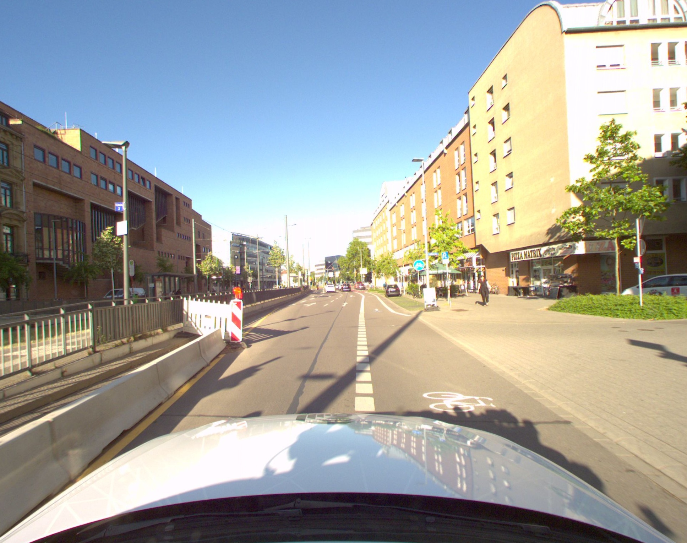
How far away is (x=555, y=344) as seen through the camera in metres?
8.26

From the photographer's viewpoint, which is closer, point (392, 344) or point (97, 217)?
point (392, 344)

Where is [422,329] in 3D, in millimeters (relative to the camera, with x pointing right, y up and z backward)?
(2714, -1999, -12219)

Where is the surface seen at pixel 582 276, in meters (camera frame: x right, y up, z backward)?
(15.21, -0.33, -23.31)

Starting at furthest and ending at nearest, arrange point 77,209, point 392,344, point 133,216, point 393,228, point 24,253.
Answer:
point 393,228
point 133,216
point 77,209
point 24,253
point 392,344

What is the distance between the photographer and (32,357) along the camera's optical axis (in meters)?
5.80

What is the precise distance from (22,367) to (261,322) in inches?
393

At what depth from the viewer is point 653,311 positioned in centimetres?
1237

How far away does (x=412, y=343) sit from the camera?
30.1ft

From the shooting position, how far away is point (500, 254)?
33000 mm

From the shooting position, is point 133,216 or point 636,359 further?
point 133,216

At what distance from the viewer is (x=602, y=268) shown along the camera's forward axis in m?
23.4

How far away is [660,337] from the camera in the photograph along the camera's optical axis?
8.66 meters

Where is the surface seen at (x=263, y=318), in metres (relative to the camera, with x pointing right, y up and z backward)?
(-4.01, -2.29, -16.70)

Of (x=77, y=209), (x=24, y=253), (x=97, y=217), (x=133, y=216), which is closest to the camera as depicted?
(x=24, y=253)

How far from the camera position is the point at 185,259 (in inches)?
2733

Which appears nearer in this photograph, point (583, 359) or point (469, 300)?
point (583, 359)

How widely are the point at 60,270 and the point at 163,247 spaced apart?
25.4 metres

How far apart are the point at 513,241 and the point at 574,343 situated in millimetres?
22114

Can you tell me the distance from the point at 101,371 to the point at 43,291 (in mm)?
39591

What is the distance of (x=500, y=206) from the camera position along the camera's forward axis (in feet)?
99.1

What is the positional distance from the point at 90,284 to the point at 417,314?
4125 cm

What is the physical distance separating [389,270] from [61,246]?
133 ft
